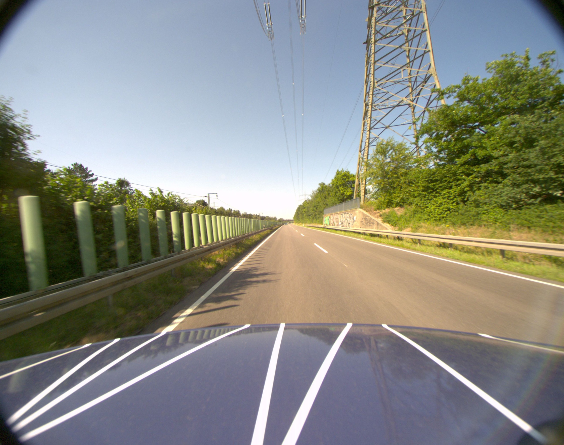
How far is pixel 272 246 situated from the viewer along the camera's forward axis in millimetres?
13702

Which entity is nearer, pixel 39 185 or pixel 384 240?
pixel 39 185

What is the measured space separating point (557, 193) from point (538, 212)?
898 millimetres

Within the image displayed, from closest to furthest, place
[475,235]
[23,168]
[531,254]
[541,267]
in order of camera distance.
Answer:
[23,168], [531,254], [541,267], [475,235]

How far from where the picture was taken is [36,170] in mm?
4193

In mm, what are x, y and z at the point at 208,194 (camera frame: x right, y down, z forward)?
(-12470, -5051, 32976)

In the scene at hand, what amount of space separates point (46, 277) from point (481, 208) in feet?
55.5

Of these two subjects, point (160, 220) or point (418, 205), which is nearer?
point (160, 220)

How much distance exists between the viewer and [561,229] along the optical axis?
7160 mm

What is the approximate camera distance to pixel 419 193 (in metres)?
14.4

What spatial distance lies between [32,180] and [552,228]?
15756 mm

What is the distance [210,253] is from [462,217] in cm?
1373

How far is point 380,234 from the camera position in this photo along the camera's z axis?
1415 centimetres

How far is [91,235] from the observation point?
5.71 meters

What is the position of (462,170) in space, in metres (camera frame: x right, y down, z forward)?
(11.53, -3.50, 12.70)

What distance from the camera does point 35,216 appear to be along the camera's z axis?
187 inches

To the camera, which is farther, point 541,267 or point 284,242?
point 284,242

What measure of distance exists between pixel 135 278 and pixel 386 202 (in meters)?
19.8

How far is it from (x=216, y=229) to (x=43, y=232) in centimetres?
520

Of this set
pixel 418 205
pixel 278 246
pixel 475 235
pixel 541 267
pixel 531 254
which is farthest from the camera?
pixel 418 205

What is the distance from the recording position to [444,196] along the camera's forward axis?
13.0 m

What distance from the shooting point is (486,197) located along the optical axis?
10413 mm

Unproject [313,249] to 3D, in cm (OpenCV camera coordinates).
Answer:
(177, 147, 1151)
